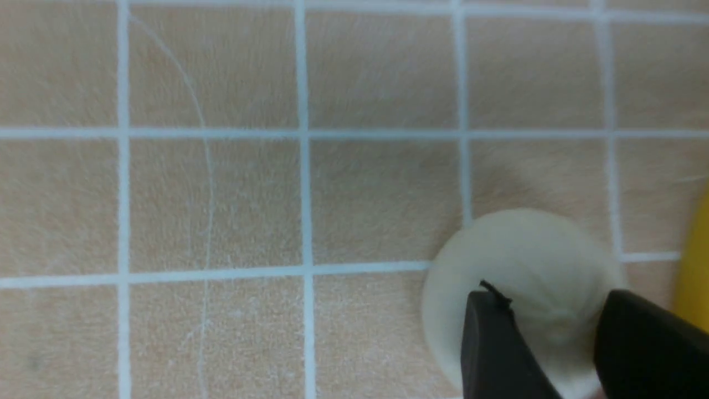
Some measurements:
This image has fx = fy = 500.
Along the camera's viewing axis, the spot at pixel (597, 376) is 4.5 inches out.
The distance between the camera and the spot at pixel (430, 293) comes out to 5.6 inches.
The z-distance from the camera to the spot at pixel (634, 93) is 6.3 inches.
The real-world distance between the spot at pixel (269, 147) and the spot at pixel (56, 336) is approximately 2.9 inches.
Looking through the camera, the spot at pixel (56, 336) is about 5.1 inches away.
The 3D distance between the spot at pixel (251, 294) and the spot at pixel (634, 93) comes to 5.3 inches.
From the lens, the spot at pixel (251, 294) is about 5.4 inches away.
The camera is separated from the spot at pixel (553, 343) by 4.8 inches.
